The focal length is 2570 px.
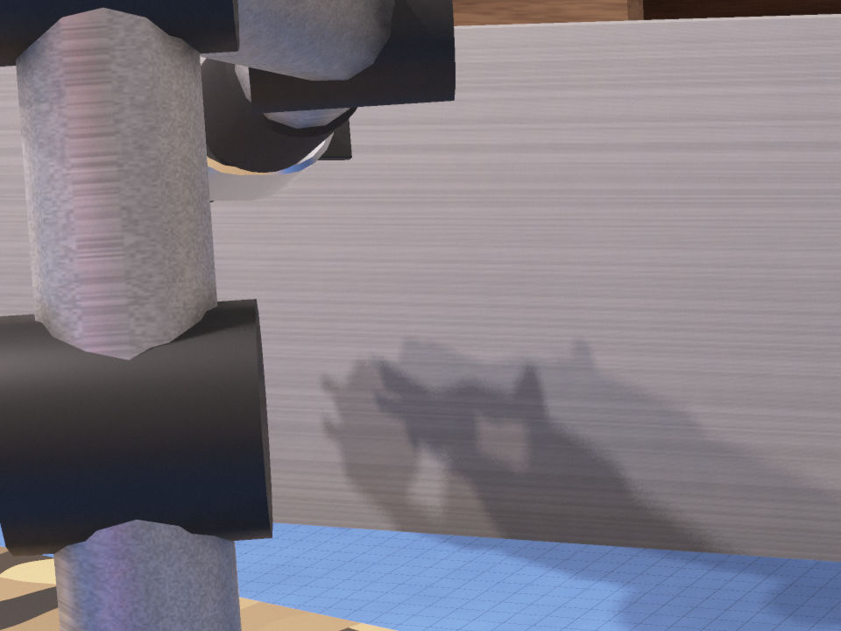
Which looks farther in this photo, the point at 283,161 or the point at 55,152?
the point at 283,161

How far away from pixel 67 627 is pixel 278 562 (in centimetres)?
47.7

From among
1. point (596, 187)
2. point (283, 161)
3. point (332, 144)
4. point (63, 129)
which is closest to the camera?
point (63, 129)

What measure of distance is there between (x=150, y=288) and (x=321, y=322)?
0.60 m

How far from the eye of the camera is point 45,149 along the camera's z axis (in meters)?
0.72

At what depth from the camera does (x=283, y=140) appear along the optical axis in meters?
1.03

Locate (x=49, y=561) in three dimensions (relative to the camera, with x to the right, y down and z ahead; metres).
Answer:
(-0.179, 0.118, 1.238)

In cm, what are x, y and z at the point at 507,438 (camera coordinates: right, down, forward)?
(4.4, 6.2, 129.0)

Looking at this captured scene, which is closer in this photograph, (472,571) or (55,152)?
(55,152)

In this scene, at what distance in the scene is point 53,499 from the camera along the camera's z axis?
0.72 metres

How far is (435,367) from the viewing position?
1.30m

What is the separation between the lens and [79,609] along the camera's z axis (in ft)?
2.42

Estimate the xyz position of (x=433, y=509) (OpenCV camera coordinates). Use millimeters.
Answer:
(7, 99, 1317)

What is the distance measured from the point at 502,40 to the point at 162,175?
549 millimetres

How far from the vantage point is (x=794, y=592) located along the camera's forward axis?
1118mm

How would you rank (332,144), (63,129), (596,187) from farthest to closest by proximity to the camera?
(596,187)
(332,144)
(63,129)

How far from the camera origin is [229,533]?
2.415ft

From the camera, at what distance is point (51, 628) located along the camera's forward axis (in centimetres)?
112.4

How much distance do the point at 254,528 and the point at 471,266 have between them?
0.56m

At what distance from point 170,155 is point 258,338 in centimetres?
6.2

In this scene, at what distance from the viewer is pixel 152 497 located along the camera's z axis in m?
0.72

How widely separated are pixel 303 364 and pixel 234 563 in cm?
58.8
